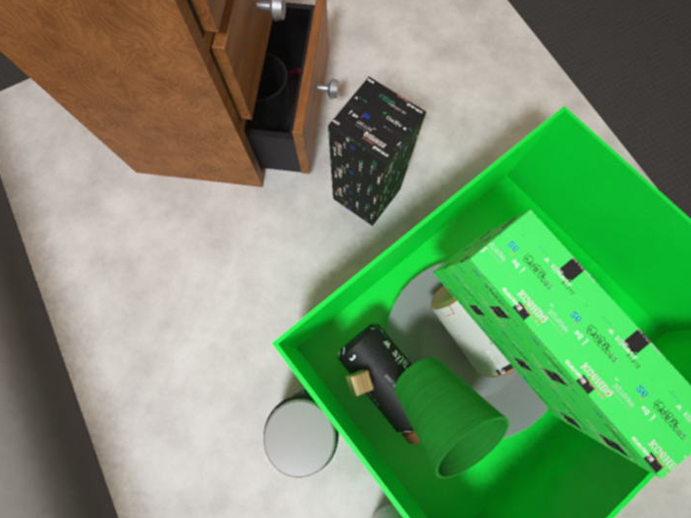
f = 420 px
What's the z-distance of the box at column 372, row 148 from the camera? approx. 0.412m
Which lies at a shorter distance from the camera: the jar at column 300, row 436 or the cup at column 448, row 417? the cup
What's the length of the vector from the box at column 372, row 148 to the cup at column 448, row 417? approx. 0.260m
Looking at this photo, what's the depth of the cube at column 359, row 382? approx. 0.451m
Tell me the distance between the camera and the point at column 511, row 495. approx. 0.500m
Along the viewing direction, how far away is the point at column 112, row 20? approx. 0.317m
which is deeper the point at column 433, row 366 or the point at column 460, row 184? the point at column 460, row 184
